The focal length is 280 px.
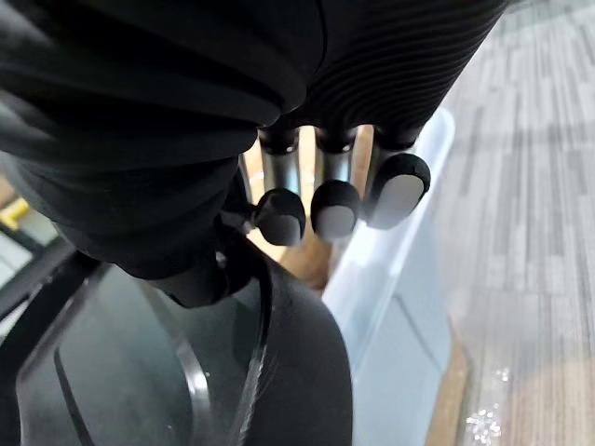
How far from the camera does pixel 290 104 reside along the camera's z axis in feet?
0.23

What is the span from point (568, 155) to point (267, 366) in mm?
902

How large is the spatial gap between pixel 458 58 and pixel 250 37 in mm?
52

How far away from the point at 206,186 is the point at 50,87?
0.098 ft

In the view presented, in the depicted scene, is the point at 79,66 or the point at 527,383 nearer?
the point at 79,66

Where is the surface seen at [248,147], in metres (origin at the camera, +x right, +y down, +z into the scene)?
(-0.012, -0.018, 0.068)

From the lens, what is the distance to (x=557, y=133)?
738 millimetres

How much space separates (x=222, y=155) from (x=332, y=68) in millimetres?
33

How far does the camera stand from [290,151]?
4.28 inches

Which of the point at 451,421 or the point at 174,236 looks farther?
the point at 451,421

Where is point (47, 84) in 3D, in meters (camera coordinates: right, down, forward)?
(-0.033, -0.019, 0.037)

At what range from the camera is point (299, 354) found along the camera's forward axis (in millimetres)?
81

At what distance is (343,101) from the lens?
80 mm

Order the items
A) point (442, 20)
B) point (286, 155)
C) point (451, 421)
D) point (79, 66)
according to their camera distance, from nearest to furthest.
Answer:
point (79, 66) < point (442, 20) < point (286, 155) < point (451, 421)

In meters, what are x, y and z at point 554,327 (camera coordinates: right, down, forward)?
(0.419, 0.170, 0.457)

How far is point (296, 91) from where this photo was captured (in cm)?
6.5

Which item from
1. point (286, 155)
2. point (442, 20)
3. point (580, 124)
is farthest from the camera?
point (580, 124)

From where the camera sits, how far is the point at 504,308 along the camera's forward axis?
20.17 inches

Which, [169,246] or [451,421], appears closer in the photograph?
[169,246]

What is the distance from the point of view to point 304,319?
88mm

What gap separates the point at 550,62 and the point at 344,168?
128.2 cm

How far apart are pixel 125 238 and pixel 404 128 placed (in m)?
0.08

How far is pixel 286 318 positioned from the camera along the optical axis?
8.4cm
